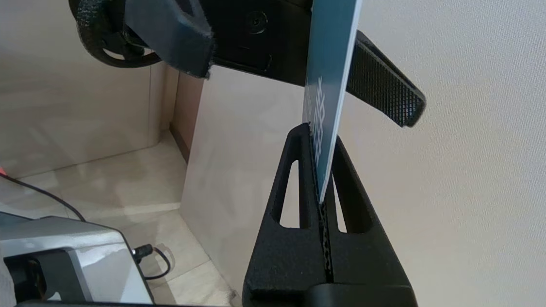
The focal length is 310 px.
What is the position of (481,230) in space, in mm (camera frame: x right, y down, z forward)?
(199, 74, 288)

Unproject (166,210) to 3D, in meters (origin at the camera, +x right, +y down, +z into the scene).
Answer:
(-0.316, 0.169, 0.918)

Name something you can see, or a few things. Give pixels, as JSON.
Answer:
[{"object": "edge-on sign", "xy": [331, 48]}]

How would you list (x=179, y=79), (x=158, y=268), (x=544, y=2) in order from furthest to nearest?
(x=179, y=79), (x=158, y=268), (x=544, y=2)

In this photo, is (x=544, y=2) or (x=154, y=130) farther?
(x=154, y=130)

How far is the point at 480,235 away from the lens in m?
0.29

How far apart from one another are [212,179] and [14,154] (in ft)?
1.76

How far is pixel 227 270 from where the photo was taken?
80.7cm

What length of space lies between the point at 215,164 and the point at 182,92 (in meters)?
0.41

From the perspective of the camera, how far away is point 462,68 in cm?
25.3

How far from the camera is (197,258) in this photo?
0.86 m

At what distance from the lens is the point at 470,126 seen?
0.865ft

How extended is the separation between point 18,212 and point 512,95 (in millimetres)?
1045

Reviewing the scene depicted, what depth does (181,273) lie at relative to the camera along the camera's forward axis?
0.83m

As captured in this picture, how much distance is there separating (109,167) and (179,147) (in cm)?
21.8

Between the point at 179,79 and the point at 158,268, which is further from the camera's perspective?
the point at 179,79

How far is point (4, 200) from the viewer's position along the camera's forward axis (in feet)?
2.68

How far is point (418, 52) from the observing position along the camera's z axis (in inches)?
10.84
